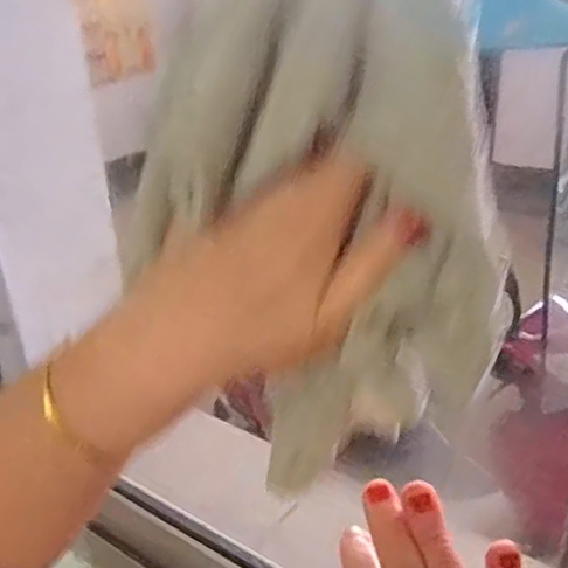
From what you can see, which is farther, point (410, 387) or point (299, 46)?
point (410, 387)

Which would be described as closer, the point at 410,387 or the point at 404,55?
the point at 404,55

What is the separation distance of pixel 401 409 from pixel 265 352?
0.06 metres

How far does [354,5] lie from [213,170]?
0.231ft

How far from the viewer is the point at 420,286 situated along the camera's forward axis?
231 mm

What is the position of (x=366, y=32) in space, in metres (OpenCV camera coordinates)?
(0.025, -0.076, 0.213)

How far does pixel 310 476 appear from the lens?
284 mm

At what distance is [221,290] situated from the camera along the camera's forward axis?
0.25 meters

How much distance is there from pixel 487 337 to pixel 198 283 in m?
0.11

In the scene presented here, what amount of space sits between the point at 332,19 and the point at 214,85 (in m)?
0.05

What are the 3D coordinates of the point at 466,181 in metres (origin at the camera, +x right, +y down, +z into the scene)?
(0.057, -0.031, 0.216)

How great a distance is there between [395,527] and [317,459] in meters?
0.05

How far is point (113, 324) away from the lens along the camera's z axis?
0.28 meters

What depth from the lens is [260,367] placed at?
26.1 centimetres

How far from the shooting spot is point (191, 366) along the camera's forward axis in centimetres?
26.6

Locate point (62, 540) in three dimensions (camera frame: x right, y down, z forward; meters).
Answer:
(-0.111, 0.129, 0.330)

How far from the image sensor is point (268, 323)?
0.25 metres

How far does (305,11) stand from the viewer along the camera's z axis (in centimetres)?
21.8

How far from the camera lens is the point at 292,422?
0.881 ft
